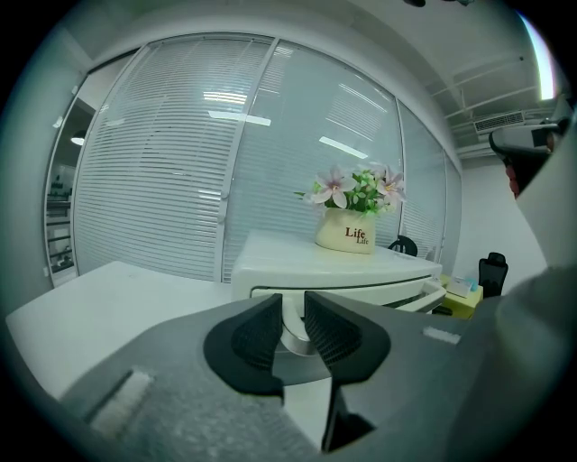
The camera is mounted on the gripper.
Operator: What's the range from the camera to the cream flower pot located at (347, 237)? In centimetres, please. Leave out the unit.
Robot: 23.1
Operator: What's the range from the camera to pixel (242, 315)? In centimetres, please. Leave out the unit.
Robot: 7.0
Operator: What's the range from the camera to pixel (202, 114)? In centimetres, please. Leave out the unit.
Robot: 45.1
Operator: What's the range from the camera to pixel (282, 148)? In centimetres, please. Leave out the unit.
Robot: 55.6
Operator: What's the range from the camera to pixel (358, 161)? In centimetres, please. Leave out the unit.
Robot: 66.5
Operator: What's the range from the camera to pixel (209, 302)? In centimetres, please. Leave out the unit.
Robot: 39.6
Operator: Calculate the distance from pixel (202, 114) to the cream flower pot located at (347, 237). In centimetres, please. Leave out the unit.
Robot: 77.2
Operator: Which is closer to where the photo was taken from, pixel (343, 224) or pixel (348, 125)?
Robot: pixel (343, 224)
